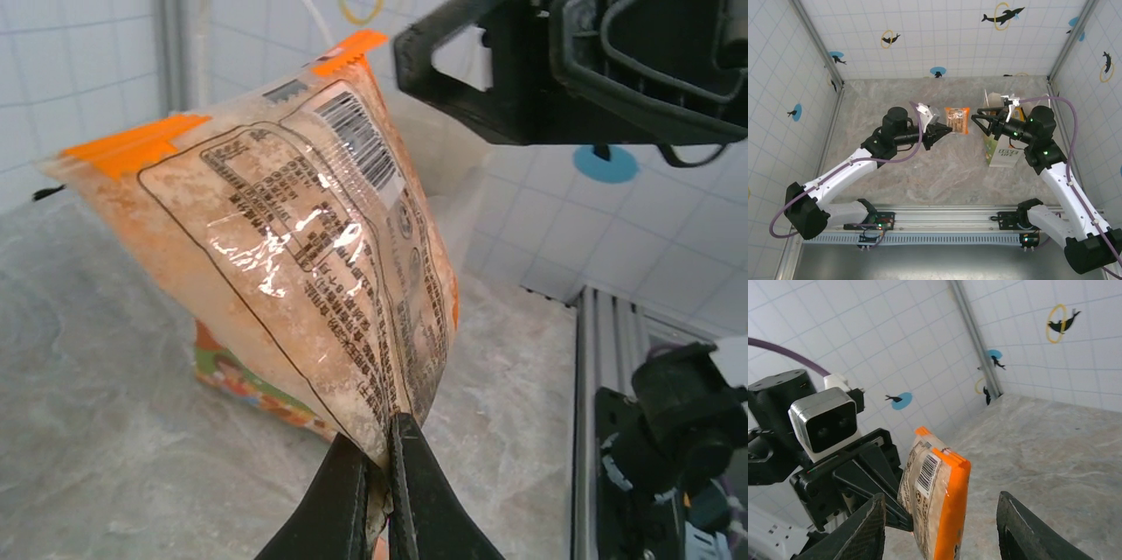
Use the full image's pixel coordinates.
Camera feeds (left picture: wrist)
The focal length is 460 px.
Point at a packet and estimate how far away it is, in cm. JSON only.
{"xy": [304, 257], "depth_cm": 6.6}
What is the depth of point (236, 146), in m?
0.06
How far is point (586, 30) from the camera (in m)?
0.10
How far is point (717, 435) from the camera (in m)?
0.35
